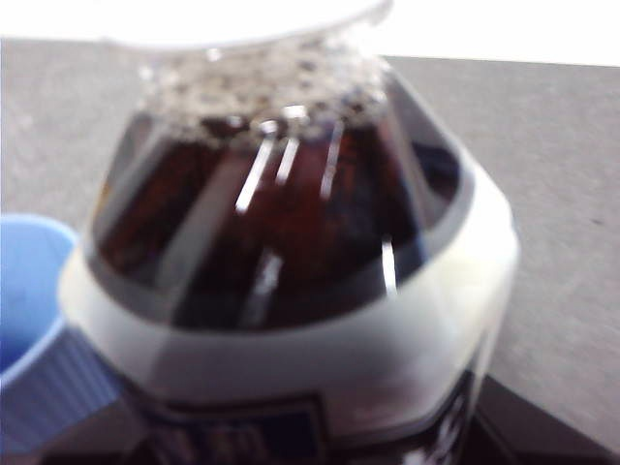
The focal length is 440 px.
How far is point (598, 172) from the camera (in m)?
0.344
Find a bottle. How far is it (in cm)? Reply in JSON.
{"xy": [327, 348], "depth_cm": 25.1}
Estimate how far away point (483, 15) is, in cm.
47.9
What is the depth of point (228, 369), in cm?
10.7
